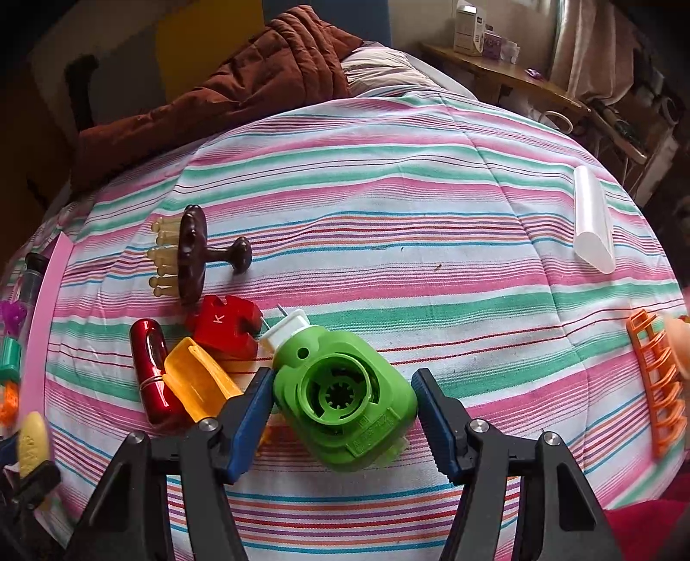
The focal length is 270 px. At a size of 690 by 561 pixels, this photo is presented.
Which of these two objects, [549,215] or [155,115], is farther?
[155,115]

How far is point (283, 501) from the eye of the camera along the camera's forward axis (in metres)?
0.093

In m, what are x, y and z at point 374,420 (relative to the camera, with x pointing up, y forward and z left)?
(-0.049, 0.085, -0.011)

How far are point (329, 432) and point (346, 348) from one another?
0.033 metres

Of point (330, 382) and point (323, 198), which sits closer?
point (330, 382)

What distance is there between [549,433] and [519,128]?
40.8 cm

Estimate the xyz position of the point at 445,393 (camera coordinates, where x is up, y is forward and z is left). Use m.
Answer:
(-0.057, 0.120, -0.052)

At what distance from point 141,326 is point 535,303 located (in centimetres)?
25.2

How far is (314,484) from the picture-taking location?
9.9 cm

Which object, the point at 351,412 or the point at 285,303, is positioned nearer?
the point at 351,412

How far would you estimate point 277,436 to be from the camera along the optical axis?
11.3 cm

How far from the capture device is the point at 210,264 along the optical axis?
6.90 inches

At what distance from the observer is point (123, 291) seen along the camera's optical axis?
0.550 feet

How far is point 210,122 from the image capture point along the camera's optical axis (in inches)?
10.96

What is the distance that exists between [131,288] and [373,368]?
0.667 feet

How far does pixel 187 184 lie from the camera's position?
0.752 feet

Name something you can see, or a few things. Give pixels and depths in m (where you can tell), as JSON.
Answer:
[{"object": "white tube", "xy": [593, 224]}, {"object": "shiny red cylinder", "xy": [151, 367], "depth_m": 0.112}, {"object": "orange rack", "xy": [656, 380]}, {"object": "brown peg massager", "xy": [190, 255], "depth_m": 0.123}, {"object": "yellow-orange clip", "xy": [198, 380], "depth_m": 0.115}, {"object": "green plug-like gadget", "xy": [345, 393], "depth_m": 0.097}]

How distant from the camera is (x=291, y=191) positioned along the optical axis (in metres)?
0.211
